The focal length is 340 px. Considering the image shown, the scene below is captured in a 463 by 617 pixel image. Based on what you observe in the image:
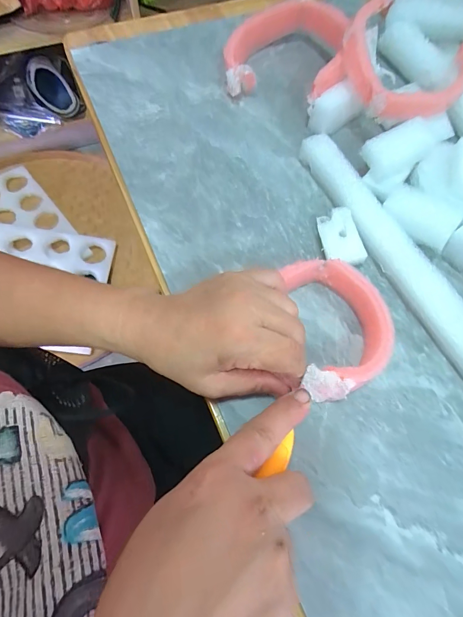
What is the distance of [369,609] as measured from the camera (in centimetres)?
18.7

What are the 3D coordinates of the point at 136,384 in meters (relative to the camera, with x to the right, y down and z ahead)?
(-0.105, 0.085, 0.372)

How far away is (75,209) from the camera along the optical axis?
3.822 feet

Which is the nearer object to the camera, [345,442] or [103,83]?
[345,442]

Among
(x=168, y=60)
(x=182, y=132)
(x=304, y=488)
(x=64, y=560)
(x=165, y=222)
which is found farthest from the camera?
(x=168, y=60)

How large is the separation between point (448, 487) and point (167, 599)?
189mm

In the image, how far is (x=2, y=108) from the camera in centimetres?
113.8

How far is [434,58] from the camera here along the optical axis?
0.339m

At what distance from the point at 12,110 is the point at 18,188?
0.241 meters

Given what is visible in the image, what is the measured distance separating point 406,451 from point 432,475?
0.021 metres

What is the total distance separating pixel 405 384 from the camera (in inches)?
9.37

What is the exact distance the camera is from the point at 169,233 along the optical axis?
0.272 m

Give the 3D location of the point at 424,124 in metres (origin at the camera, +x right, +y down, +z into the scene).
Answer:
(0.165, -0.157, 0.290)

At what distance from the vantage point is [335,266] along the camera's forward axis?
0.799ft

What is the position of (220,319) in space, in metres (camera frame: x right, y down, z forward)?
(-0.006, 0.006, 0.185)

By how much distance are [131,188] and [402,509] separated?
1.004ft

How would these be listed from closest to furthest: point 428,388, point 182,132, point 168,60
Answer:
point 428,388 → point 182,132 → point 168,60

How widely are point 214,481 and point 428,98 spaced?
0.337m

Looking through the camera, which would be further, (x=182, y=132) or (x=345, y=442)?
(x=182, y=132)

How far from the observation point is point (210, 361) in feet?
0.611

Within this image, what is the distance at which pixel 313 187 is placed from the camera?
0.965ft

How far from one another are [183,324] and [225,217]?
12.4 centimetres

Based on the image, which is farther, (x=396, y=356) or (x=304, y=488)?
(x=396, y=356)
